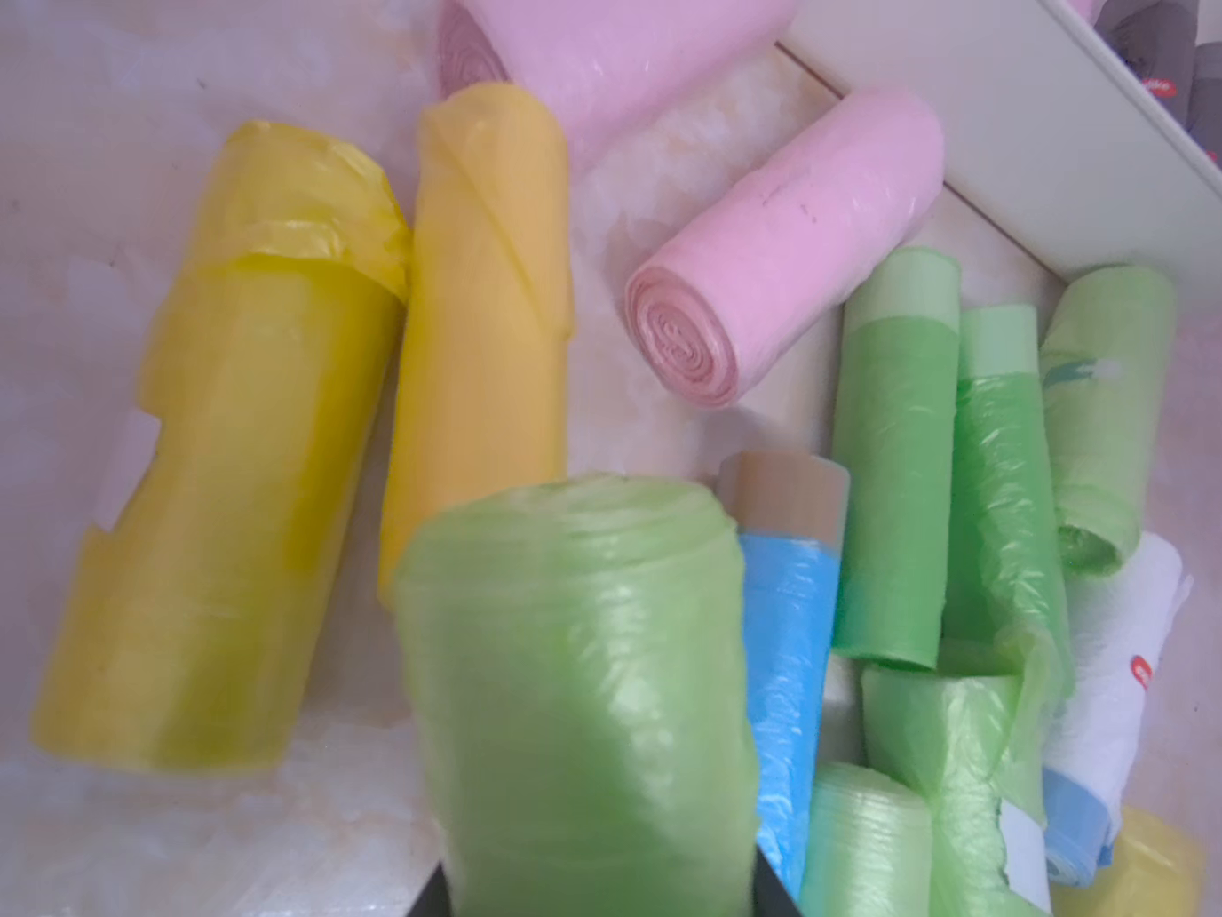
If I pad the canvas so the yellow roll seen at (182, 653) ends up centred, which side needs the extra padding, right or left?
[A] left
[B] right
[A]
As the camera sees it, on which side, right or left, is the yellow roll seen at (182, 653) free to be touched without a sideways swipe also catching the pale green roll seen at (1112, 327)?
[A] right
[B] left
[B]
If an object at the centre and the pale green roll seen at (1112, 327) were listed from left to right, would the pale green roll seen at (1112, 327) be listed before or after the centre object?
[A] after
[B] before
[A]
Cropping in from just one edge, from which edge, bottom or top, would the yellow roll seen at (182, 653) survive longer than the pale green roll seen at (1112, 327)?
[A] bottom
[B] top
[B]
